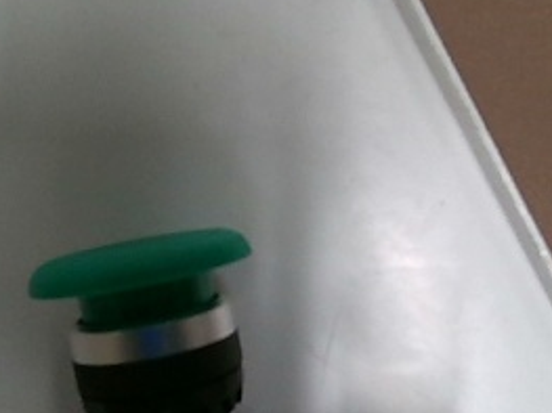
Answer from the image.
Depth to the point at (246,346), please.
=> Depth: 7.7 inches.
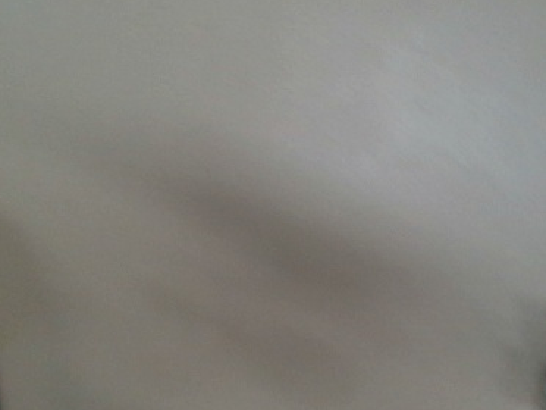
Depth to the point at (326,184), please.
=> Depth: 16.3 inches.
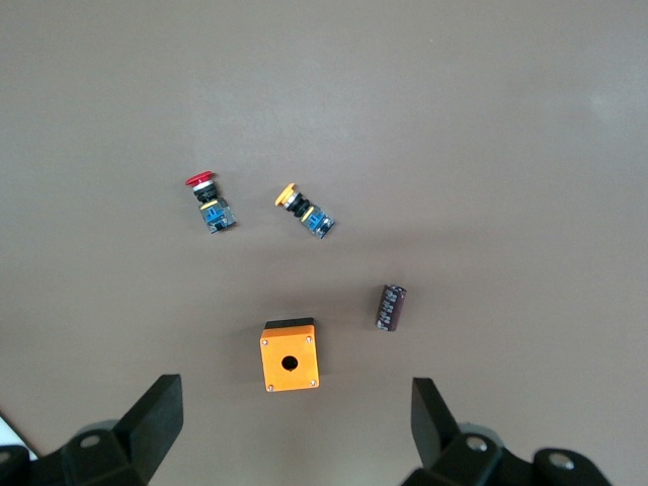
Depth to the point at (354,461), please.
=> Depth: 24.2 inches.
